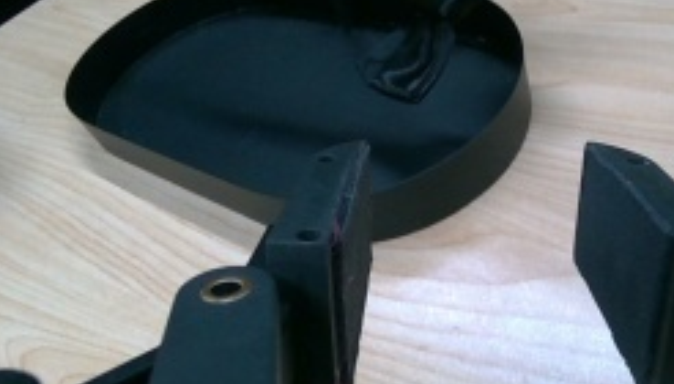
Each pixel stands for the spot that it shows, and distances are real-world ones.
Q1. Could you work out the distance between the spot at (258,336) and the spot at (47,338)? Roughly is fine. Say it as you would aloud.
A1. ten inches

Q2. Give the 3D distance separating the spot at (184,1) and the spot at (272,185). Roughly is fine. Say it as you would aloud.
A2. eight inches

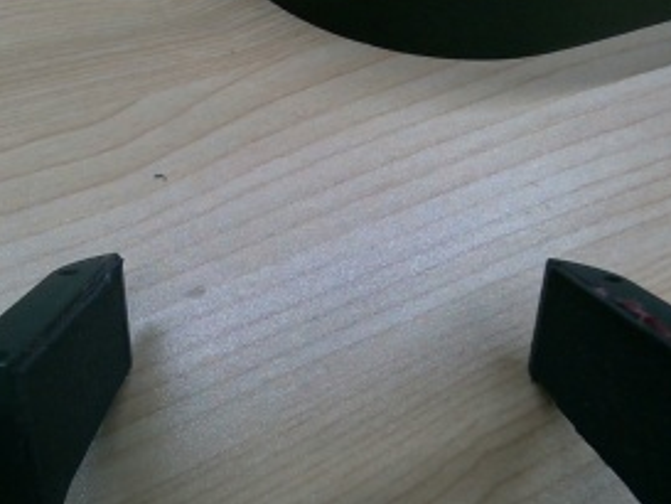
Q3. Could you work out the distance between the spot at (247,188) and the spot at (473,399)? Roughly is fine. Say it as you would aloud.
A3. three inches

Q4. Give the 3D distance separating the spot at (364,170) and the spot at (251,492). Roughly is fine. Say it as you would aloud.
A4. three inches

